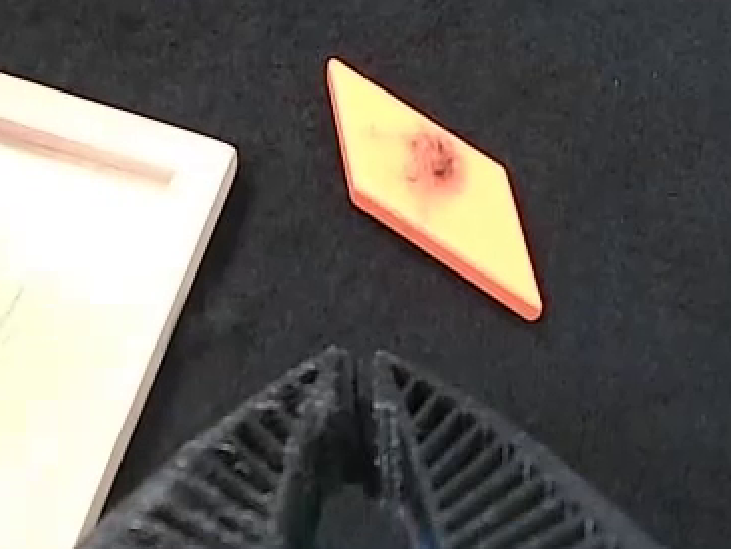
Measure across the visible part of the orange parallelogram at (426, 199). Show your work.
True size ≈ 2.6 cm
Endpoints: (402, 236), (464, 142)
Size in the image = √((464 - 402)² + (236 - 142)²) = 113 px
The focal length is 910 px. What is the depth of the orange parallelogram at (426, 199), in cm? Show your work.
Distance from the camera = focal length × true size / size in the image = 910 × 2.6 / 113 = 20.9 cm
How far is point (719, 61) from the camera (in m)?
0.24
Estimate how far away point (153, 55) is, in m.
0.21
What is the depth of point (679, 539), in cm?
18.5
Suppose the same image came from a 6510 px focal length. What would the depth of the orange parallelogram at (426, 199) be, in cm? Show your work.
Distance from the camera = focal length × true size / size in the image = 6510 × 2.6 / 113 = 149.8 cm
